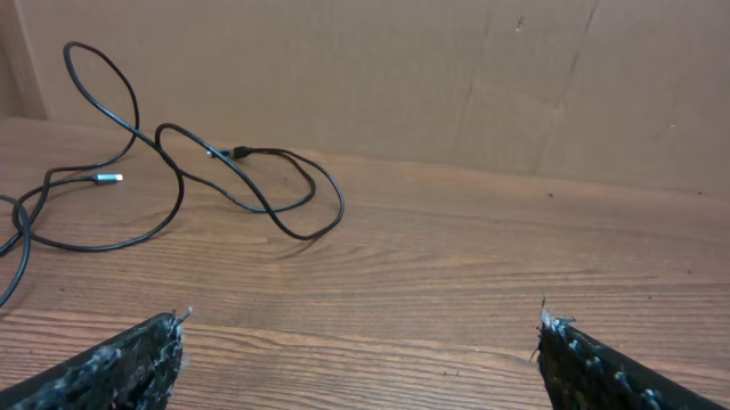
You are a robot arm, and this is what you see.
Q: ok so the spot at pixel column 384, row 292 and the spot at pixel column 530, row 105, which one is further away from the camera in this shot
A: spot at pixel column 530, row 105
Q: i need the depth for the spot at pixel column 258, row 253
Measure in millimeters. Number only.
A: 375
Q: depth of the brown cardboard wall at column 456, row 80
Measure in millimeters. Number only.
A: 565
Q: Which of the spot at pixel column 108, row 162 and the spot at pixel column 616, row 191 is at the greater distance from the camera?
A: spot at pixel column 616, row 191
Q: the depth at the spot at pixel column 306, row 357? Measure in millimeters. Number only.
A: 278
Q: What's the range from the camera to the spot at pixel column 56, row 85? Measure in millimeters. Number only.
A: 568
